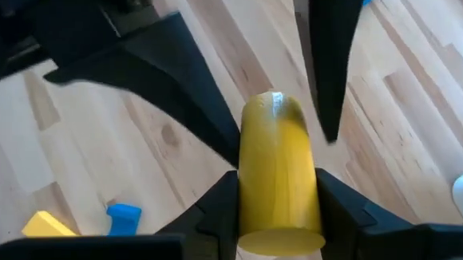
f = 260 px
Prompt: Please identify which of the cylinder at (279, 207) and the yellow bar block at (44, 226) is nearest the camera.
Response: the cylinder

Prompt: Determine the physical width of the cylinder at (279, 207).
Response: about 27 mm

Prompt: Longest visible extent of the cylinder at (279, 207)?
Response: about 63 mm

